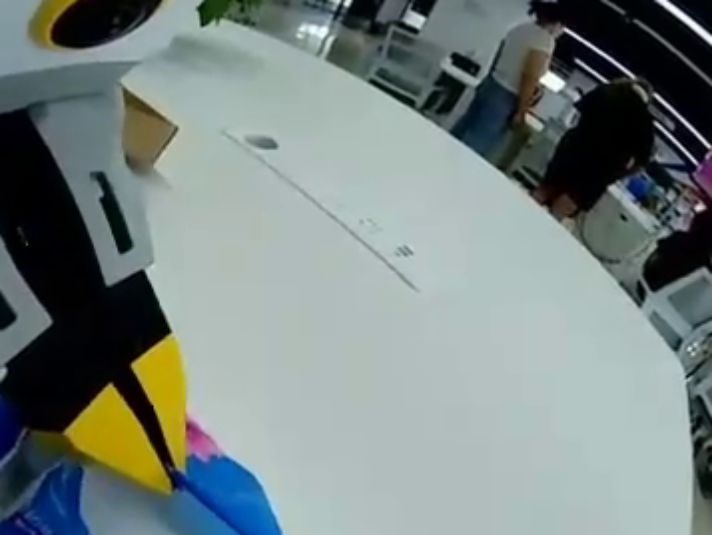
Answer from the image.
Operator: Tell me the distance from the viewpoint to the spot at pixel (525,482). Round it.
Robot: 26 centimetres
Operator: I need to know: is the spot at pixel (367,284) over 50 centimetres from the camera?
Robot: no
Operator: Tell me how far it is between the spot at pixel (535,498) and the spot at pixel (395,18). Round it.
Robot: 615 centimetres
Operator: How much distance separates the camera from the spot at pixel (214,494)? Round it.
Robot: 12 centimetres
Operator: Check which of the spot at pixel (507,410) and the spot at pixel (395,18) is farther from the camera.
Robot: the spot at pixel (395,18)
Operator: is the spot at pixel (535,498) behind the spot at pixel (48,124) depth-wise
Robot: yes
